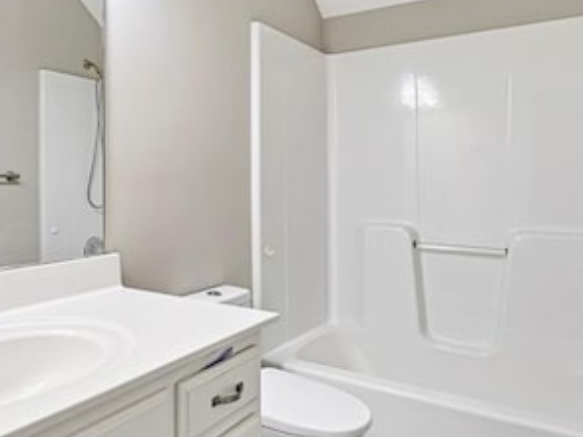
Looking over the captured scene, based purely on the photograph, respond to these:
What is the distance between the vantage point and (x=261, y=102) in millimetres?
2157

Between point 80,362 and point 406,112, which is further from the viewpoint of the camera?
point 406,112

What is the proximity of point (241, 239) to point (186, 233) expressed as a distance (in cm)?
36

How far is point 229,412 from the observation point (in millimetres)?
1092

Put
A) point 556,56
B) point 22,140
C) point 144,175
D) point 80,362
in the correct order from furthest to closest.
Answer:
1. point 556,56
2. point 144,175
3. point 22,140
4. point 80,362

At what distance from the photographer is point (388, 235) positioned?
2740 millimetres

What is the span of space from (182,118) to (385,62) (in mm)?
1381

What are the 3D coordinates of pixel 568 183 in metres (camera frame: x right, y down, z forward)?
(1.15, -0.17, 2.48)

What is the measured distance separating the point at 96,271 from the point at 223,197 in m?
0.69

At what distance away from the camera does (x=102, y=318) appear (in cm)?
113

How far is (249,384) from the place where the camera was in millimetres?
1163

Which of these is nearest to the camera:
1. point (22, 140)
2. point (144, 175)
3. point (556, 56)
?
point (22, 140)

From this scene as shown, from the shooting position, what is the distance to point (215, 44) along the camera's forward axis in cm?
189

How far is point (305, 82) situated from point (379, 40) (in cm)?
48

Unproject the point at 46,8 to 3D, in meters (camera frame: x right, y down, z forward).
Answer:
(-0.67, -0.57, 1.26)

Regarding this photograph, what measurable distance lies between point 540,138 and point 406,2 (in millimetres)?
898

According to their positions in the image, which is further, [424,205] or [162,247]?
[424,205]

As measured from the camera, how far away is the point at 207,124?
6.10ft

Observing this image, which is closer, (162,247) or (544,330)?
(162,247)

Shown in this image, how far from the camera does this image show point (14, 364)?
982 millimetres

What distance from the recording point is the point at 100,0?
1.39 meters

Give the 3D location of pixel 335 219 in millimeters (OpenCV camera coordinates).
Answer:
(204, -6, 2886)

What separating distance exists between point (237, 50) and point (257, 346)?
129 cm
